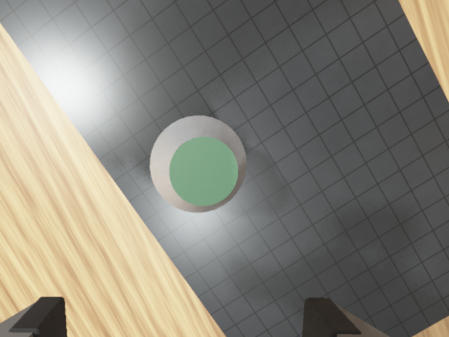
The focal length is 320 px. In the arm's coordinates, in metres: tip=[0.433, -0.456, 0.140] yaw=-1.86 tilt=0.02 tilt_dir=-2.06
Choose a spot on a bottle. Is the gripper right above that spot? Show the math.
Bottle: at (198, 164)
Going straight down, the gripper lands at: (181, 206)
Offset right in the image ≈ 0.006 m
Offset up in the image ≈ 0.046 m
Image right, in the arm's axes = (cos(yaw), sin(yaw)) = (cos(-1.86), sin(-1.86)) = (-0.285, -0.958)
Image up, in the arm's axes = (-sin(yaw), cos(yaw)) = (0.958, -0.285)
Move = offset right · image right + offset up · image up = 0.006 · (-0.285, -0.958) + 0.046 · (0.958, -0.285) = (0.042, -0.019) m
New position = tip + move = (0.433, -0.456) + (0.042, -0.019) = (0.475, -0.475) m
Length of the move = √(0.042² + (-0.019)²) = 0.046 m
Lined up (within 0.02 m)? 0.046 ≥ 0.02, so no
